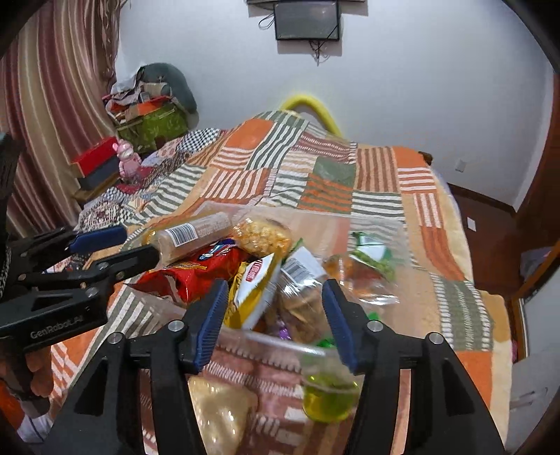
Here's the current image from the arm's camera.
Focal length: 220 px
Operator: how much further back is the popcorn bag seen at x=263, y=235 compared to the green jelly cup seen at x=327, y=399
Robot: 3 inches.
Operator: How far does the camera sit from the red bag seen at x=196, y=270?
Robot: 7 inches.
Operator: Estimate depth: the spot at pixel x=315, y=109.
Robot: 50 inches.
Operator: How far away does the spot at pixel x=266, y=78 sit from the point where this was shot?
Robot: 48 inches.
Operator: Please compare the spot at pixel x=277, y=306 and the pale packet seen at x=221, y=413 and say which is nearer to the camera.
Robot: The pale packet seen at x=221, y=413.
